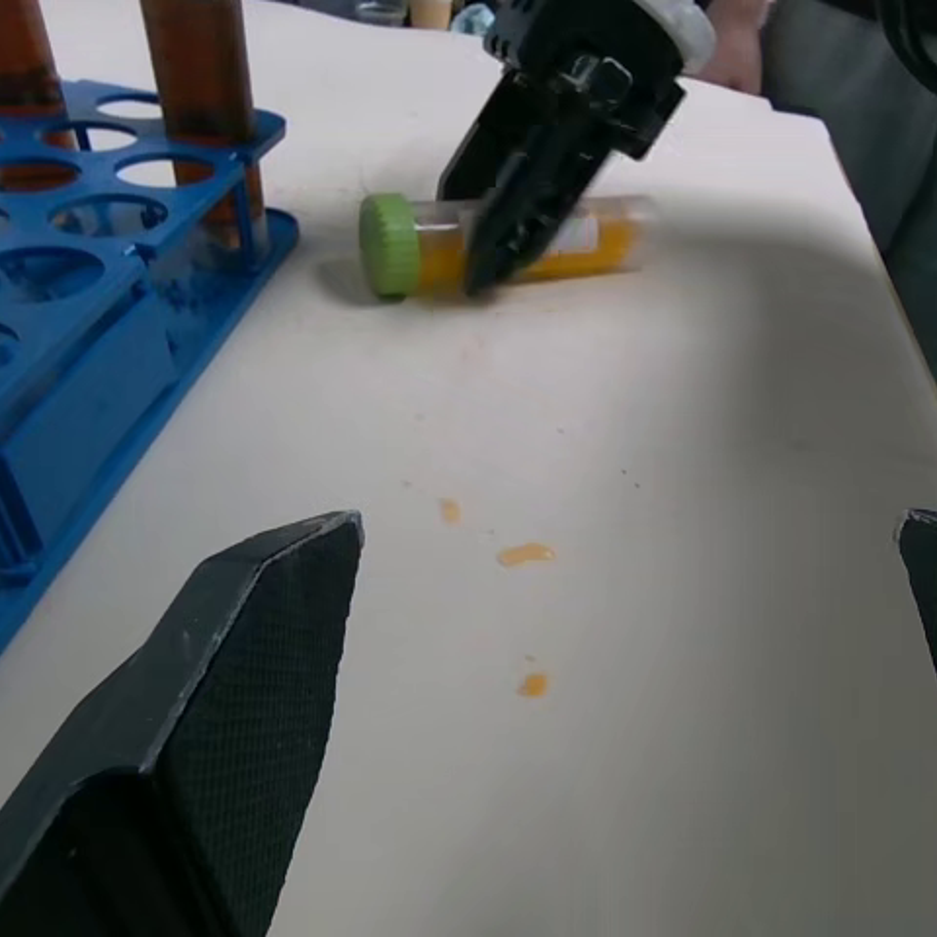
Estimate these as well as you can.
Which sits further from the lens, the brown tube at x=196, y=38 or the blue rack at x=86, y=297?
the brown tube
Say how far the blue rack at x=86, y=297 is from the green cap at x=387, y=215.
around 10.8 cm
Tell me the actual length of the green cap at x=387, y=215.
around 3.4 cm
